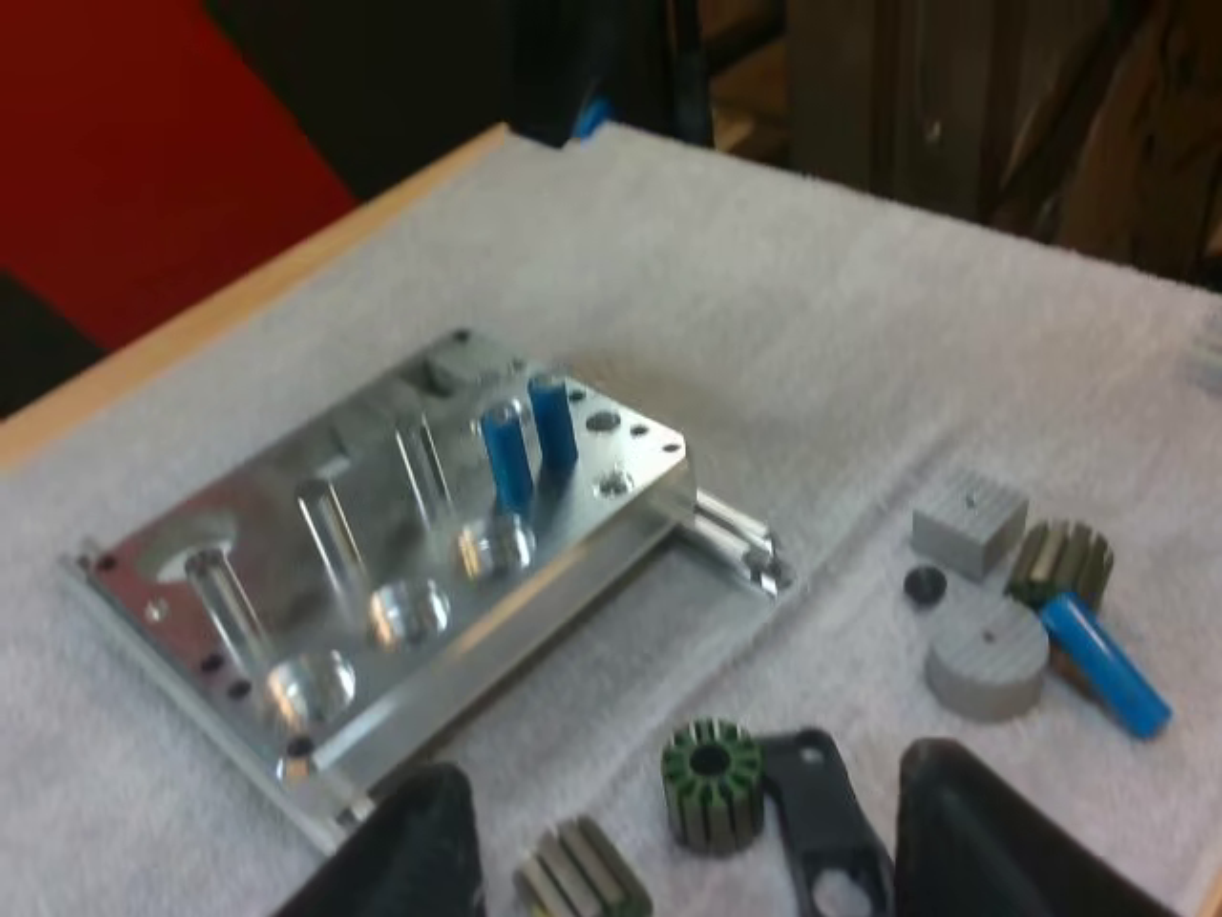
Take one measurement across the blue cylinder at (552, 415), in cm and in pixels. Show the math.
Actual size ≈ 4.8 cm
Opposite edges: (544, 375), (564, 475)
Size in the image = √((564 − 544)² + (475 − 375)²) = 102 px
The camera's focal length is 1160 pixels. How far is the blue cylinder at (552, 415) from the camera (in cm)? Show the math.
Distance = focal length × actual size ÷ size in the image = 1160 × 4.8 ÷ 102 = 54.6 cm
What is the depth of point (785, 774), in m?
0.466
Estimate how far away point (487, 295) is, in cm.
77.6
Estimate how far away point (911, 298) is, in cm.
72.1
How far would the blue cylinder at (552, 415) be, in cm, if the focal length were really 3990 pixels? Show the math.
Distance = focal length × actual size ÷ size in the image = 3990 × 4.8 ÷ 102 = 187.8 cm
